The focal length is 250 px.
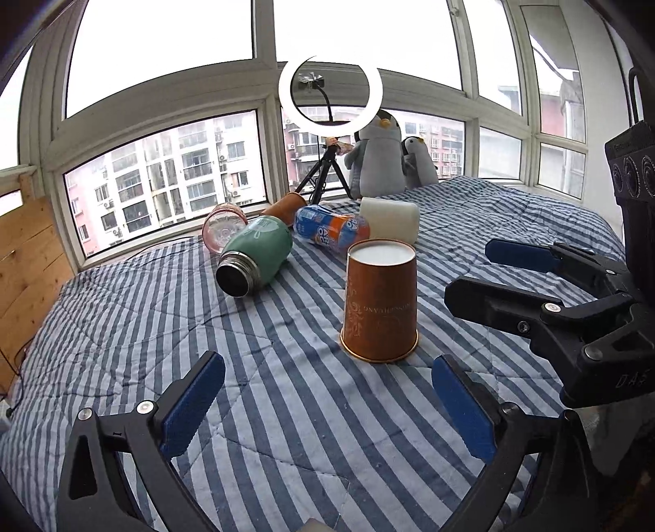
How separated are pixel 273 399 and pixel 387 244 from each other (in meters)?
0.153

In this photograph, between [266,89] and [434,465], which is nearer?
[434,465]

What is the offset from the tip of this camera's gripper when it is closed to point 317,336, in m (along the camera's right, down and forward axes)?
(-0.011, 0.019, 0.104)

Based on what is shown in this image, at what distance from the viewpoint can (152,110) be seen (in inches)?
16.08

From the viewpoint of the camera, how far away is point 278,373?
20.0 centimetres

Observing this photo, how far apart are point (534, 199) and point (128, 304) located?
1003 millimetres

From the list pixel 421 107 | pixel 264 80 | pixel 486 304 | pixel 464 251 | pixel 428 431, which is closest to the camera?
pixel 486 304

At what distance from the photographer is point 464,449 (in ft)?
0.401

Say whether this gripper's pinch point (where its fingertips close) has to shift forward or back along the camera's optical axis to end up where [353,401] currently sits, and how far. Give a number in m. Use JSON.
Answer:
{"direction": "forward", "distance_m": 0.039}

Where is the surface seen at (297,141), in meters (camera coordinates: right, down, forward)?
(-0.094, -0.406, 0.663)

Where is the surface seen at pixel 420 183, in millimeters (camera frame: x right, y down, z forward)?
(305, -321, 760)

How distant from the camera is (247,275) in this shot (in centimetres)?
27.6

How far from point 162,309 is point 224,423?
209mm

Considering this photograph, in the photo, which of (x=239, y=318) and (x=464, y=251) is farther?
(x=464, y=251)

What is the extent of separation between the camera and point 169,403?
0.065m

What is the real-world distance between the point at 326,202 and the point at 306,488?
690 mm

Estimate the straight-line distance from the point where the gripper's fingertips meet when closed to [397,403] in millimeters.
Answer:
83

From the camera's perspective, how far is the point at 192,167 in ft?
1.941

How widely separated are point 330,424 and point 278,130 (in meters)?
0.686

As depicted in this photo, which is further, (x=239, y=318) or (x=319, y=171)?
(x=319, y=171)

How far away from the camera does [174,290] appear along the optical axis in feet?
1.084

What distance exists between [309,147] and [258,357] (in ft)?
2.179

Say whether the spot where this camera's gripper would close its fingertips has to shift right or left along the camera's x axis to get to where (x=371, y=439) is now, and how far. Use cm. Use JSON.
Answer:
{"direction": "right", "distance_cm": 2.9}

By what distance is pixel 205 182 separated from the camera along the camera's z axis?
63.1cm

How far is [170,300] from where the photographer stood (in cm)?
30.8

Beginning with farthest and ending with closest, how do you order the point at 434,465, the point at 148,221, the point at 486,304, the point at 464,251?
the point at 148,221 > the point at 464,251 > the point at 434,465 > the point at 486,304

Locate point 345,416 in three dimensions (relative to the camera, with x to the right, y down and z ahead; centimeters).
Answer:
(1.2, 9.7, 15.9)
